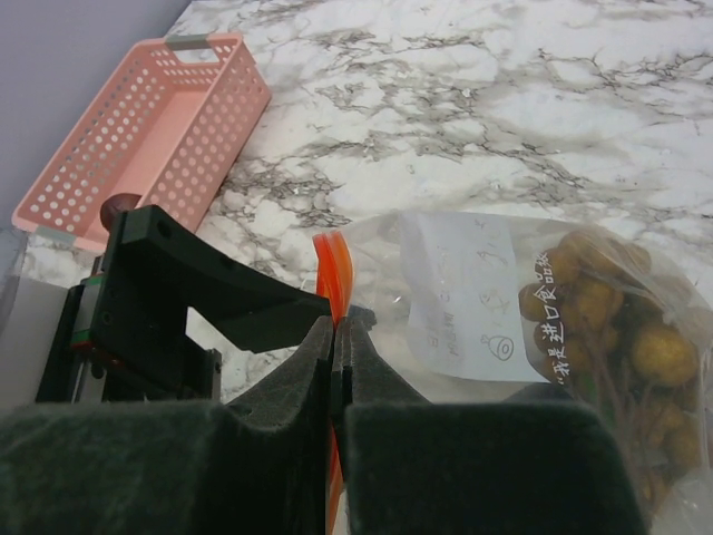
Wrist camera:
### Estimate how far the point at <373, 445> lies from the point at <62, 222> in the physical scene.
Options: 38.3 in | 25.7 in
25.7 in

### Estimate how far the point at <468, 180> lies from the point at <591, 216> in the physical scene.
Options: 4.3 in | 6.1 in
4.3 in

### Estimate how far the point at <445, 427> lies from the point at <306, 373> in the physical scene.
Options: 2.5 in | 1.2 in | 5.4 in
2.5 in

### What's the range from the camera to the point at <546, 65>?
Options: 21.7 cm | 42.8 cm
42.8 cm

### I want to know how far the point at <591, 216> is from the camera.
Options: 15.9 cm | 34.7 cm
34.7 cm

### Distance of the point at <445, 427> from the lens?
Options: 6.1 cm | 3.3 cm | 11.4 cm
3.3 cm

